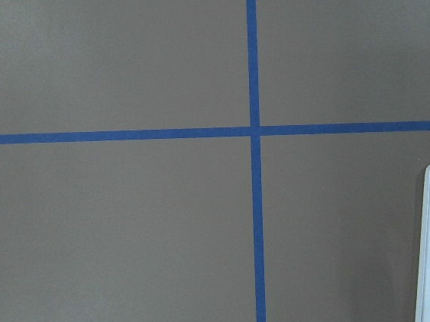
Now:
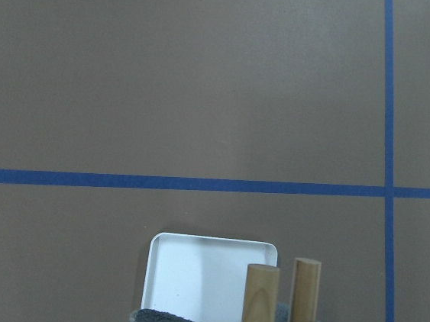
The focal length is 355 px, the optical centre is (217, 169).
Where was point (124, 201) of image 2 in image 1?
[402, 141]
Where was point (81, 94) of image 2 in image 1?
[363, 65]
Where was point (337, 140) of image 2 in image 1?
out of view
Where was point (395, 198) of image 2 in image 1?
out of view
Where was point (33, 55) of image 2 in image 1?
[329, 42]
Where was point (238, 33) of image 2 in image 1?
out of view
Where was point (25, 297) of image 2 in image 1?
[341, 210]
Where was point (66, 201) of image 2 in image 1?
[361, 144]
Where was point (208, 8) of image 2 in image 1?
out of view
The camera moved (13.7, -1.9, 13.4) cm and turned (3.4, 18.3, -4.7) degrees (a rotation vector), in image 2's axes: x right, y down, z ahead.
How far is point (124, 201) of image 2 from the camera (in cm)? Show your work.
Match in image 1: (402, 141)
Lens distortion: small
With the camera's turn undone = (402, 141) rotated by (-3.4, -18.3, 4.7) degrees = (275, 173)
Parallax in x = 275 - 124 = 151 px
Pixels from centre = 275 - 217 = 58 px
Depth = (focal length * move right - pixels from centre * move ahead) / parallax = (355 * 13.7 - 58 * 13.4) / 151 = (4863.5 - 777.2) / 151 = 4086.3 / 151 = 27.1 cm
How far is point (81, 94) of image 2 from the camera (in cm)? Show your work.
Match in image 1: (363, 65)
Lens distortion: small
With the camera's turn undone = (363, 65) rotated by (-3.4, -18.3, 4.7) degrees = (247, 101)
Parallax in x = 247 - 81 = 166 px
Pixels from centre = 247 - 217 = 30 px
Depth = (focal length * move right - pixels from centre * move ahead) / parallax = (355 * 13.7 - 30 * 13.4) / 166 = (4863.5 - 402) / 166 = 4461.5 / 166 = 26.9 cm
